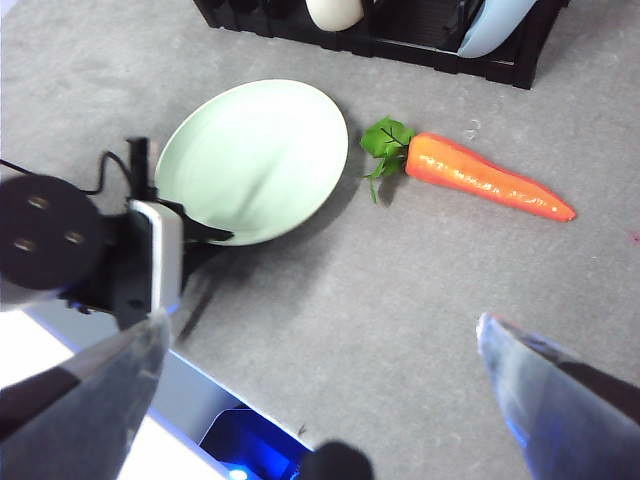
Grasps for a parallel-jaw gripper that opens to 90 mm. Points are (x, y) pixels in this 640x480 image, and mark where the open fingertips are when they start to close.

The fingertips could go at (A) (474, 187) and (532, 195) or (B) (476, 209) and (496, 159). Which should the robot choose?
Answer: B

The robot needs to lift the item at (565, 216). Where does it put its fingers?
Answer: [[475, 210], [498, 161]]

